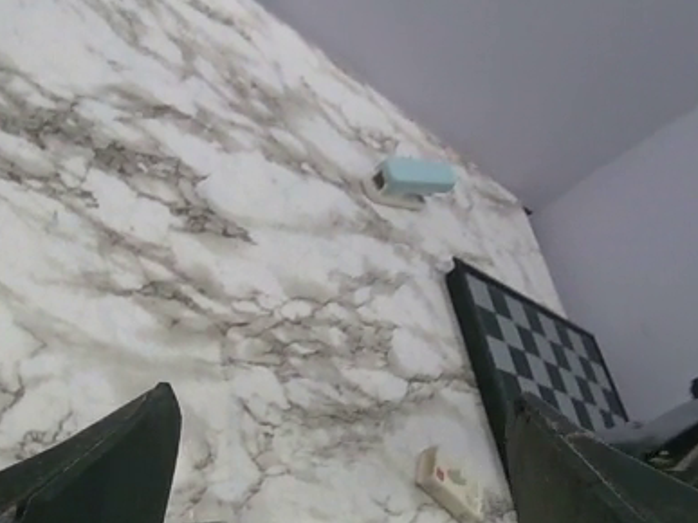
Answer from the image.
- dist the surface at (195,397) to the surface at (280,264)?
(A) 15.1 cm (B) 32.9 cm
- A
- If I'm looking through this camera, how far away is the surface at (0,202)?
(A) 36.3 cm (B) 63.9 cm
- A
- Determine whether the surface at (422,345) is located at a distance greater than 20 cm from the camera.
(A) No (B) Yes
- B
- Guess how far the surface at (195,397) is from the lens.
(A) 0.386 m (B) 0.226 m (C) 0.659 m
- A
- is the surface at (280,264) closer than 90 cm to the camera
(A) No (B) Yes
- B
